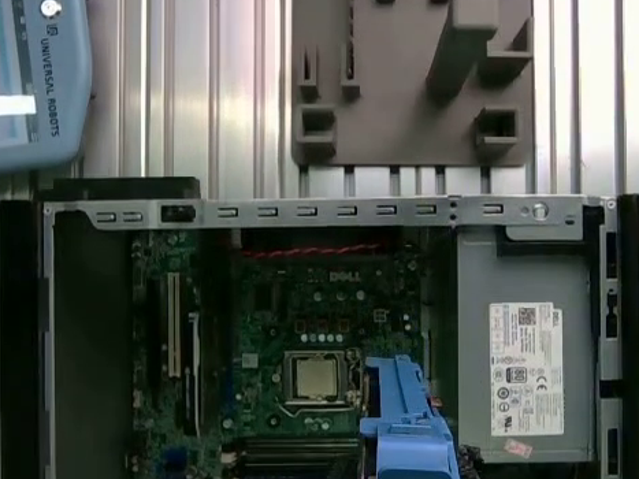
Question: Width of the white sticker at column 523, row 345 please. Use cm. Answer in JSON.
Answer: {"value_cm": 4}

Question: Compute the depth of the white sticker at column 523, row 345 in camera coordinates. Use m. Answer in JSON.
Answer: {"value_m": 0.32}

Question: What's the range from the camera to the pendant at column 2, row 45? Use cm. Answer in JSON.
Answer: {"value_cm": 44}

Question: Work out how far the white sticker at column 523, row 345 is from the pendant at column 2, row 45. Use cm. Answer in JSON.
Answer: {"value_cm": 47}

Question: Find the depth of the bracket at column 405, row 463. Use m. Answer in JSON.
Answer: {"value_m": 0.13}

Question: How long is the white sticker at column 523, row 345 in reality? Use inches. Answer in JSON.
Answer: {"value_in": 3}

